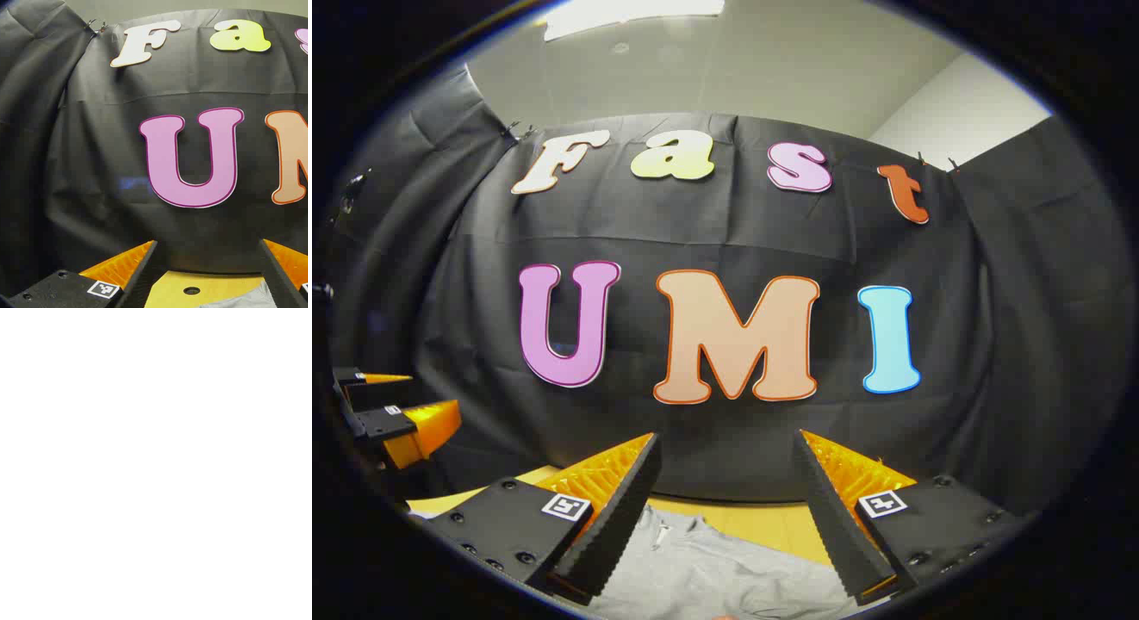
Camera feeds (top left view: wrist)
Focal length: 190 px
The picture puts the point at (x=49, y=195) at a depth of 0.633 m.
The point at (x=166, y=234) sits 0.552 m from the camera.
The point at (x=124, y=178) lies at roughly 0.612 m from the camera.
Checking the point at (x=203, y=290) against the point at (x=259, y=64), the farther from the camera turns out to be the point at (x=259, y=64).
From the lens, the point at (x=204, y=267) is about 0.514 m away.
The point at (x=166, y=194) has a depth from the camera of 0.555 m.
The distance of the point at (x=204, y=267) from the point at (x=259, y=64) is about 0.825 m.
